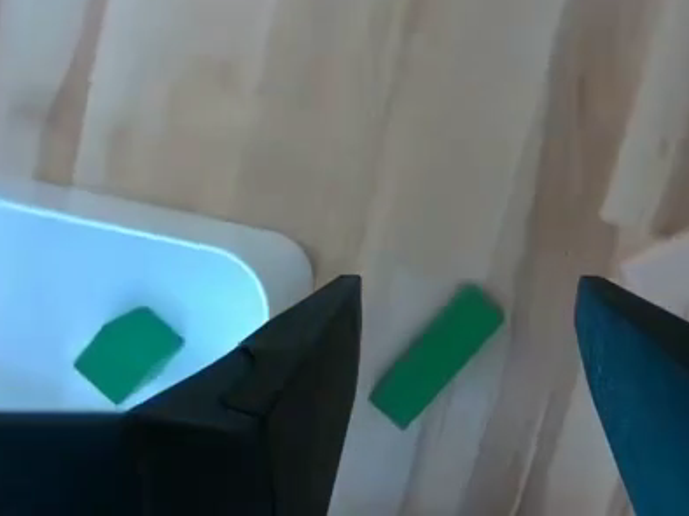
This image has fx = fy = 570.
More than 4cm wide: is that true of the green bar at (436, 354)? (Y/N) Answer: N.
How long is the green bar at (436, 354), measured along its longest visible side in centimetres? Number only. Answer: 7.9
